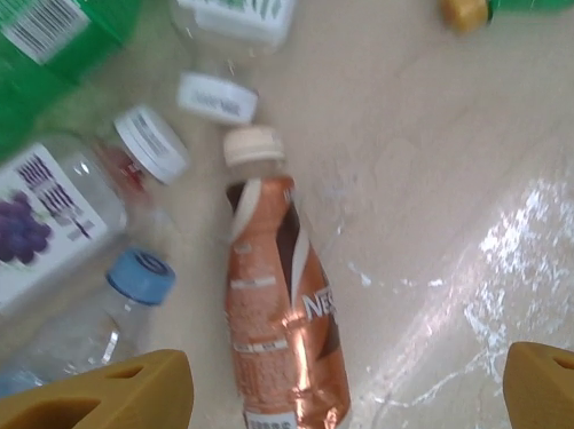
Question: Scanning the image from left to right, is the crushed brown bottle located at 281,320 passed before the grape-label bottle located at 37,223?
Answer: No.

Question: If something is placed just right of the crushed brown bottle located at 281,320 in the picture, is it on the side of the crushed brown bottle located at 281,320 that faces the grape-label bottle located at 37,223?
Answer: No.

